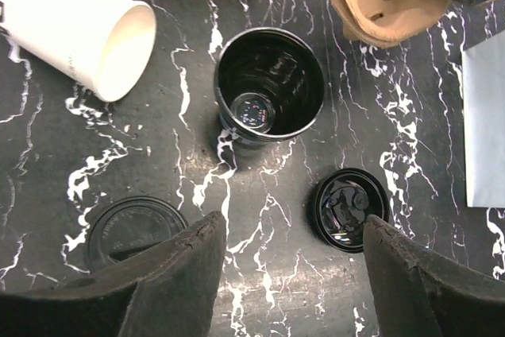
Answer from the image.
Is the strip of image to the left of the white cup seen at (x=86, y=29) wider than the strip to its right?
no
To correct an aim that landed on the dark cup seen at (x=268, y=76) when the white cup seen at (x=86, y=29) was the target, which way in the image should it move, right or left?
left
